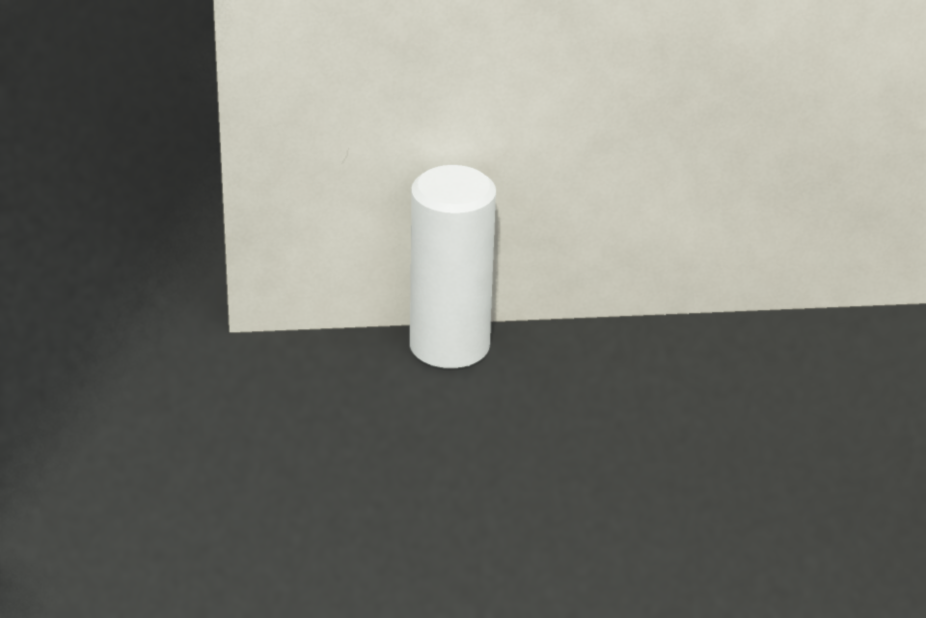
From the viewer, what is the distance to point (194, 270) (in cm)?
51.9

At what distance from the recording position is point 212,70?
59.5cm

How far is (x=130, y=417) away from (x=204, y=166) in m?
0.10

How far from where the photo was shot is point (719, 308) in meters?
0.51

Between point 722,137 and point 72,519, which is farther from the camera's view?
point 722,137

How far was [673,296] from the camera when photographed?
0.51 metres

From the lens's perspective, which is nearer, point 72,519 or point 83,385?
point 72,519

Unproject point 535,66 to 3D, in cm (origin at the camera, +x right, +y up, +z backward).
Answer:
(1.5, 5.2, -46.7)

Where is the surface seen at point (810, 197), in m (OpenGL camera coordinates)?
(0.078, 0.025, -0.494)

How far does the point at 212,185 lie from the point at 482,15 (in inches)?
4.58

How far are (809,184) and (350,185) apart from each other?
103 mm

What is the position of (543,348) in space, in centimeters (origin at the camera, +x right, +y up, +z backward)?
(1.8, -0.9, -49.8)

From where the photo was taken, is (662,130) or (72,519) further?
(662,130)

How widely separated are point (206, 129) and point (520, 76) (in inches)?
5.09

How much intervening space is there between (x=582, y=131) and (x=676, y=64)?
2.5 centimetres

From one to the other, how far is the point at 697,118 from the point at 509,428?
7.9cm

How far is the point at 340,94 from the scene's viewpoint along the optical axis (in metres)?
0.47

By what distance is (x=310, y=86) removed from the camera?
46.4cm

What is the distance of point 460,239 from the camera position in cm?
46.9

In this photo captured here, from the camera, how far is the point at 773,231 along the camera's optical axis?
499mm

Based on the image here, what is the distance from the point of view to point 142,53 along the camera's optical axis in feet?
1.97
